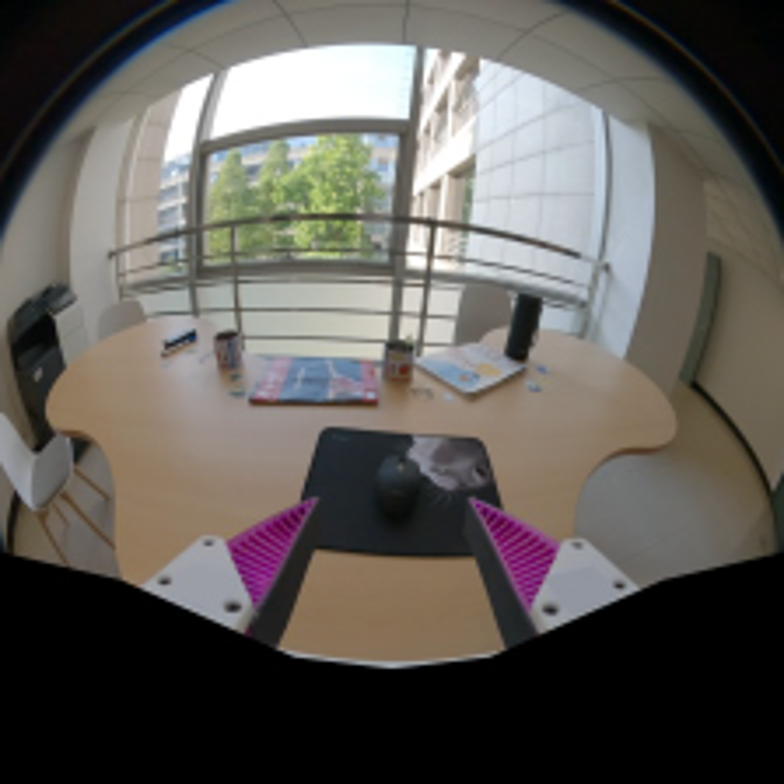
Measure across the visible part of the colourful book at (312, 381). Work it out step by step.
Real size: about 27.0 cm
Opposite edges: (260, 381), (376, 381)
Apparent size = 376 - 260 = 116 px
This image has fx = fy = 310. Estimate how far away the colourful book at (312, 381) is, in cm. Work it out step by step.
Distance from the camera = focal length * real size / apparent size = 310 * 27.0 / 116 = 72.2 cm
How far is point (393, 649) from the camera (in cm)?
23.6
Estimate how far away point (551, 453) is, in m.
0.533
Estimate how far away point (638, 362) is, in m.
1.687
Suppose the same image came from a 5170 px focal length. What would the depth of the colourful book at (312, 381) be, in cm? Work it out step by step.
Distance from the camera = focal length * real size / apparent size = 5170 * 27.0 / 116 = 1203.4 cm
